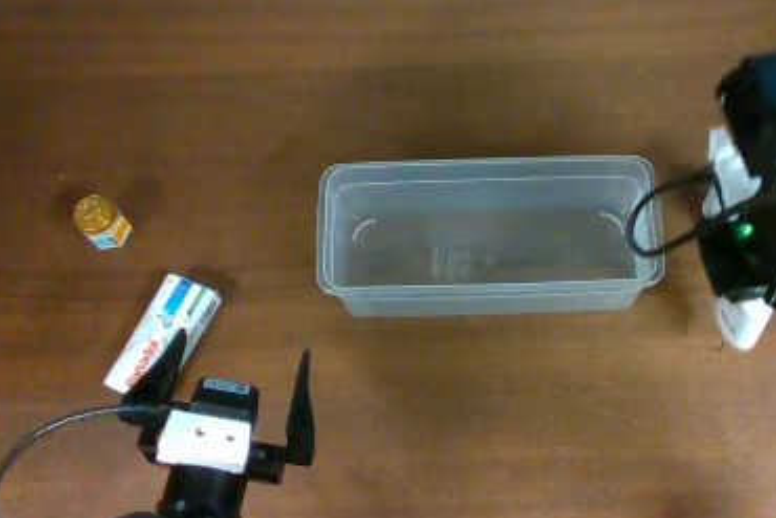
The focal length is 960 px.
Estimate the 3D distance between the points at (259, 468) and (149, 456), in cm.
8.4
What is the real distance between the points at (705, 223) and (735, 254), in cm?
3.3
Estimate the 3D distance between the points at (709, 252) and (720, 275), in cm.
2.0
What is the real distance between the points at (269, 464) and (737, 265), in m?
0.376
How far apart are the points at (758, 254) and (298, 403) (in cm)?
35.8
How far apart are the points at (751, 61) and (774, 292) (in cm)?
18.2
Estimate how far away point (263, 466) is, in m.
0.693
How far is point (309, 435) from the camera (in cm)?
70.7
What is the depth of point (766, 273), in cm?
71.0
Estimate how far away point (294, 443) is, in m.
0.723
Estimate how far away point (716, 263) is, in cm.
72.3
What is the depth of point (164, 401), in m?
0.749
